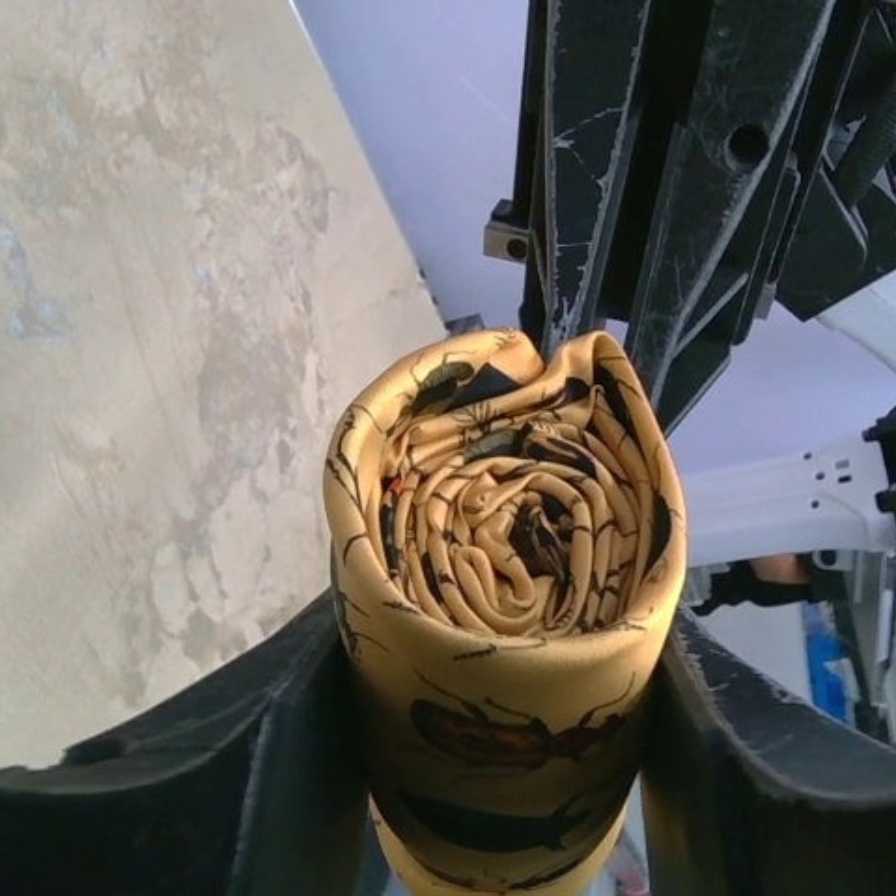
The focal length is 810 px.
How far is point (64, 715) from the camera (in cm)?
32.9
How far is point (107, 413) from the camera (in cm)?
37.3
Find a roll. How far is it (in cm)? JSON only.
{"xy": [506, 542], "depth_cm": 11.6}
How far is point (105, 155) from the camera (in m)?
0.393
